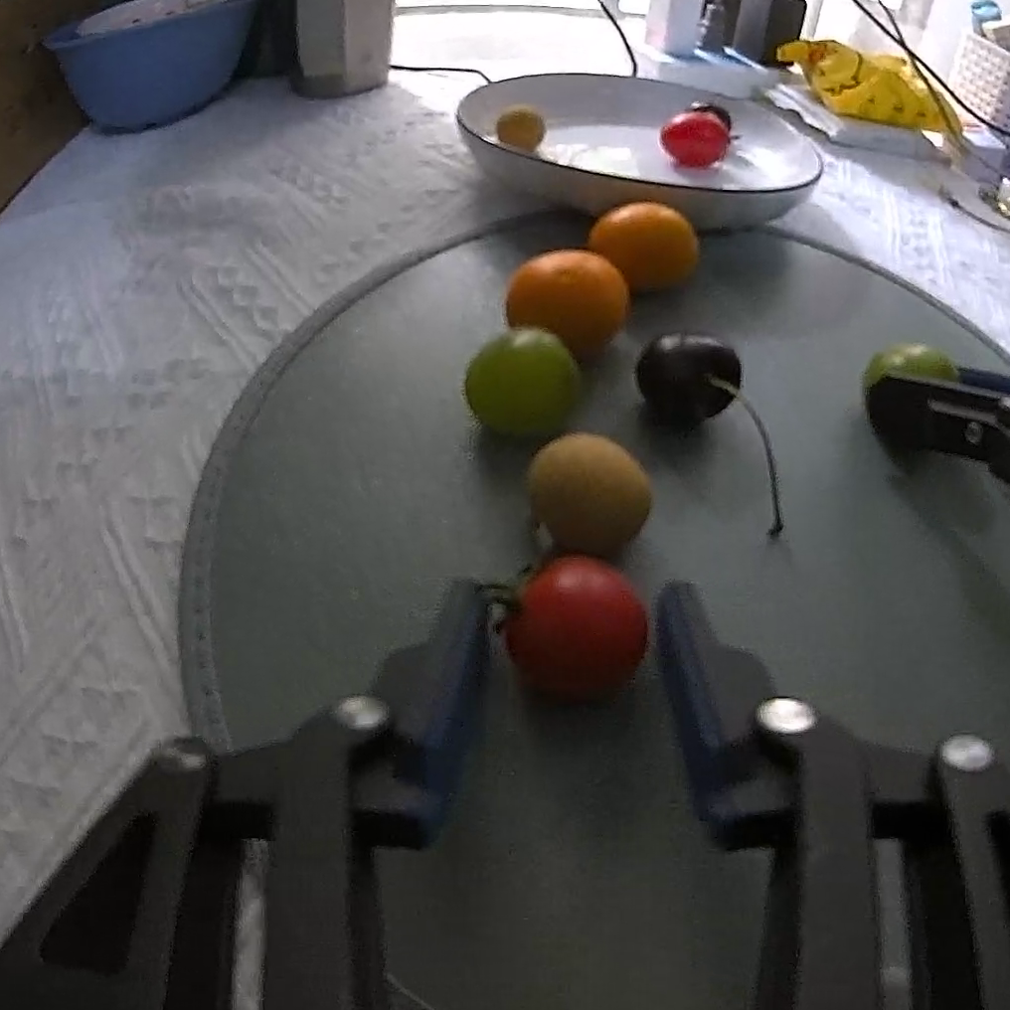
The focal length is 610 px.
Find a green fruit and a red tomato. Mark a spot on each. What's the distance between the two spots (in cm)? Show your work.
Green fruit: pixel (524, 384), depth ≈ 14.8 cm
Red tomato: pixel (580, 625), depth ≈ 10.7 cm
Offset in the image plane ≈ 4.9 cm
Depth offset = 14.8 - 10.7 = 4.1 cm
Straight-line distance = √(offset in the image plane² + depth offset²) = √(4.9² + 4.1²) = 6.4 cm
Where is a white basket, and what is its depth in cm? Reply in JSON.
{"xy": [1005, 87], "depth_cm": 33.7}
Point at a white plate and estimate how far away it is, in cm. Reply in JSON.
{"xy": [601, 154], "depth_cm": 28.3}
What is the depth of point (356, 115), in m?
0.313
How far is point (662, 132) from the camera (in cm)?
26.7
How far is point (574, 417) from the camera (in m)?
0.170
